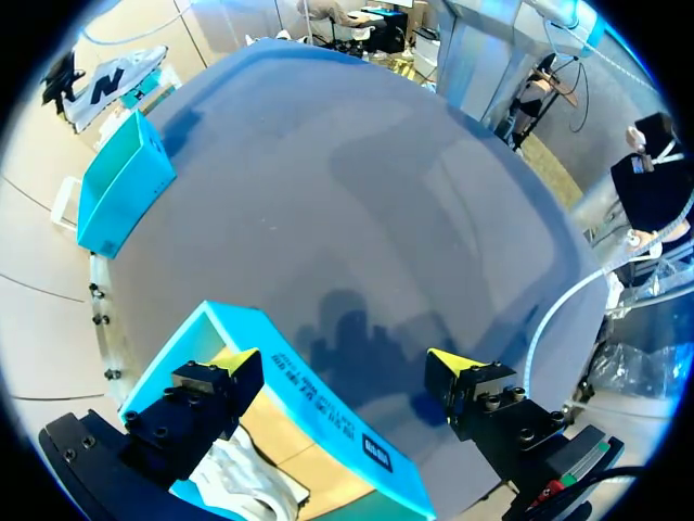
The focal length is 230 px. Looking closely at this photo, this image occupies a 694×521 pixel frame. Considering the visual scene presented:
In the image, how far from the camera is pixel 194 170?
418 mm

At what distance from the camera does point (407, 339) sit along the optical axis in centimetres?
31.6

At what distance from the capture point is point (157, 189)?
0.39 meters

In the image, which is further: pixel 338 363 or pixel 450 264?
pixel 450 264

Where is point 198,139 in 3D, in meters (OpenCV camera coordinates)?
(-0.386, -0.333, 0.447)

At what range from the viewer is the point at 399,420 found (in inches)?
11.20

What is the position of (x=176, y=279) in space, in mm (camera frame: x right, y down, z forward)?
(-326, 27, 355)

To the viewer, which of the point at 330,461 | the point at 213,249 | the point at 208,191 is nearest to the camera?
the point at 330,461

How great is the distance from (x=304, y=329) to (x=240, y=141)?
42.9 cm

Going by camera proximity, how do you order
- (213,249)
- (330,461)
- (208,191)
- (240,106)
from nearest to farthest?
(330,461) → (213,249) → (208,191) → (240,106)

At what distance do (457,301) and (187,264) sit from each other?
479 mm

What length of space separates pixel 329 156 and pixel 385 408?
1.450 ft

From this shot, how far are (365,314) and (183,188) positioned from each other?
475 mm

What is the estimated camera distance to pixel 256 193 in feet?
1.27

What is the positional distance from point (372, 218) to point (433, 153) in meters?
0.20

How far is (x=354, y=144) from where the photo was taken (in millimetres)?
405

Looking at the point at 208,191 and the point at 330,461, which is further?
the point at 208,191

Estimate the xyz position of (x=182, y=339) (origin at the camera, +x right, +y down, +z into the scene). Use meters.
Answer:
(-0.179, 0.081, 0.197)

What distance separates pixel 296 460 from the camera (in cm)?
26.7

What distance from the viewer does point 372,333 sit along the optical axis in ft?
1.05

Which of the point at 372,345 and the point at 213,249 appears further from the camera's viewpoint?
the point at 213,249

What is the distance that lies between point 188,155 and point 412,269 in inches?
23.12

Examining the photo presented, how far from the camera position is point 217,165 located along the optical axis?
16.32 inches
